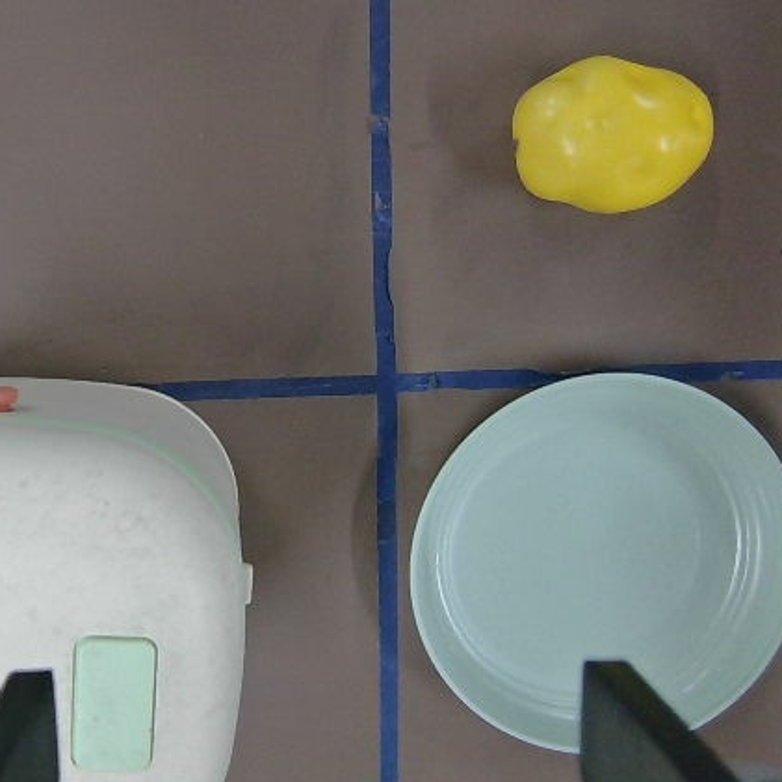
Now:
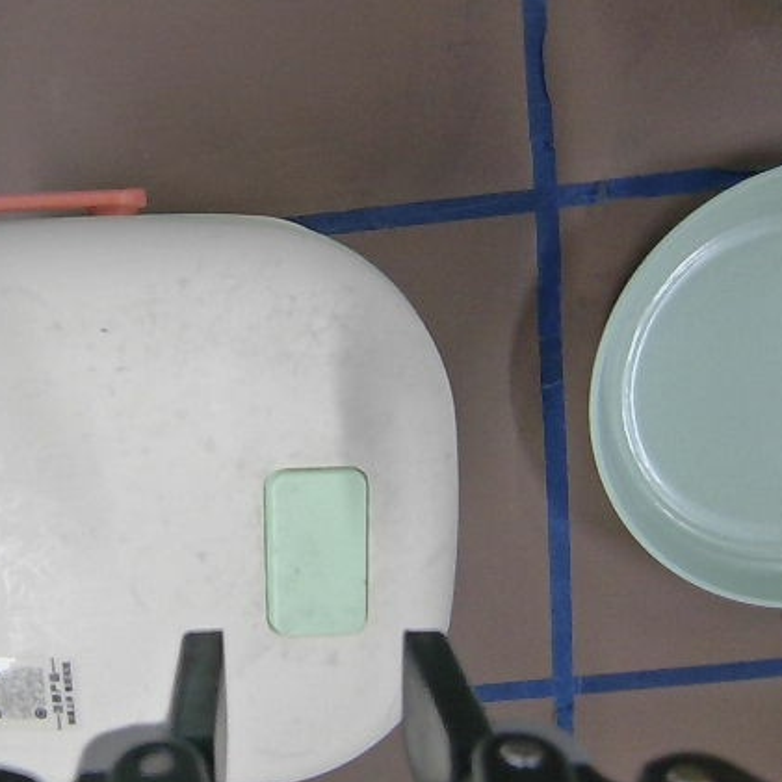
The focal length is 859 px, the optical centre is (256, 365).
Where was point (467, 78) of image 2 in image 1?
[324, 281]
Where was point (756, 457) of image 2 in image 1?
[557, 617]
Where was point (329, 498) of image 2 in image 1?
[125, 662]
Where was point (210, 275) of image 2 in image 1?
[45, 481]
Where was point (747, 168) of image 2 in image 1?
[554, 372]
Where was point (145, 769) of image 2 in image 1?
on the gripper
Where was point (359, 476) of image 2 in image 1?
[150, 645]
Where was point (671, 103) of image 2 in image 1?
[492, 314]
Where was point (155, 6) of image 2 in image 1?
[67, 201]
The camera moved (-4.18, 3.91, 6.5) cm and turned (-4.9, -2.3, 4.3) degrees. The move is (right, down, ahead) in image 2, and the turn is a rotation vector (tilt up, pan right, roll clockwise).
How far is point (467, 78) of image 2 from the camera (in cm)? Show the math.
Same point in image 1: (324, 281)
Lens distortion: small
With the camera's turn undone = (324, 281) rotated by (4.9, 2.3, -4.3) degrees = (350, 199)
Parallax in y = 199 − 78 = 121 px
Pixels from centre = 199 − 365 = -166 px
Depth = (focal length × move down − pixels from centre × move ahead) / parallax = (859 × 3.91 − (-166) × 6.5) / 121 = (3358.69 − (-1079)) / 121 = 4437.69 / 121 = 36.7 cm
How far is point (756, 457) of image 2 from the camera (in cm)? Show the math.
Same point in image 1: (557, 617)
Lens distortion: small
With the camera's turn undone = (557, 617) rotated by (4.9, 2.3, -4.3) degrees = (605, 518)
Parallax in x = 605 − 756 = -151 px
Pixels from centre = 605 − 256 = 349 px
Depth = (focal length × move right − pixels from centre × move ahead) / parallax = (859 × (-4.18) − 349 × 6.5) / (-151) = (-3590.62 − 2268.5) / (-151) = -5859.12 / (-151) = 38.8 cm
